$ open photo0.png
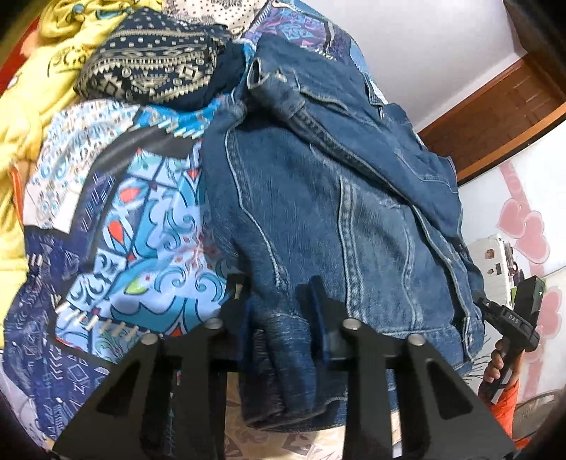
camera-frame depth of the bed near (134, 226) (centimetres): 13.9
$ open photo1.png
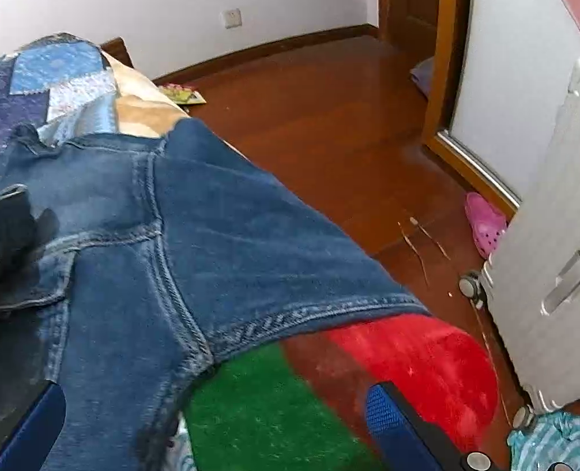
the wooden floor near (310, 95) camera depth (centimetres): 139.2
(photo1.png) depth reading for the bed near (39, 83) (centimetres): 51.7
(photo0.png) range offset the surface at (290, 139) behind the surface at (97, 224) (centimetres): 5.3
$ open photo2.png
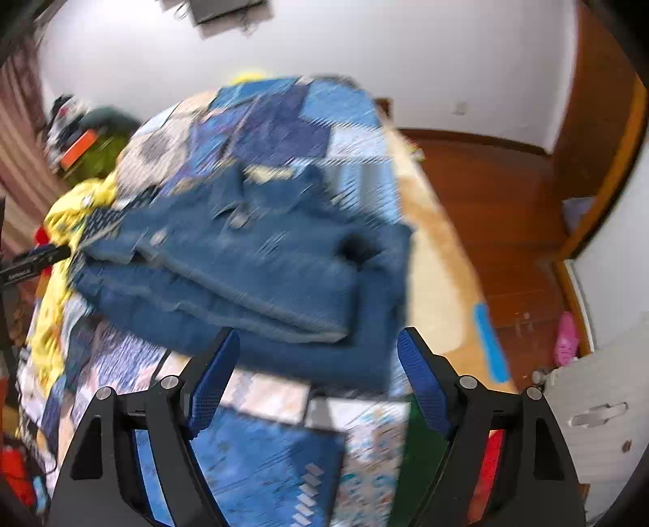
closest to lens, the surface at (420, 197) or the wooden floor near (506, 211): surface at (420, 197)
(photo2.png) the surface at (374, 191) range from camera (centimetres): 33.7
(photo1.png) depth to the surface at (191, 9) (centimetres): 132.6
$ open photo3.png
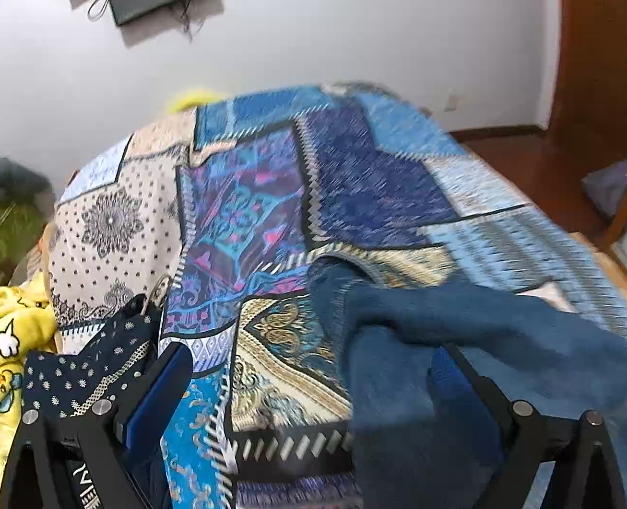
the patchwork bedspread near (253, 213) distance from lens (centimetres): 33.5
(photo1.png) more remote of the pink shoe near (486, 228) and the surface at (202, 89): surface at (202, 89)
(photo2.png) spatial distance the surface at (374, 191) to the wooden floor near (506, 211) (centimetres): 107.3
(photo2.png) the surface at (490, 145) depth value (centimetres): 126.8
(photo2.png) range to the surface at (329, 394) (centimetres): 19.3
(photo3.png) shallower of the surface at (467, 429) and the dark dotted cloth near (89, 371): surface at (467, 429)
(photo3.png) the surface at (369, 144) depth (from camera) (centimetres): 40.6
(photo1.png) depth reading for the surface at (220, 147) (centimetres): 28.0
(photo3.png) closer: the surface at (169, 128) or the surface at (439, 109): surface at (169, 128)
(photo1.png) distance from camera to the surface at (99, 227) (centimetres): 21.7
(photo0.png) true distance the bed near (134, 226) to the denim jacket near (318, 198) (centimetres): 14.1
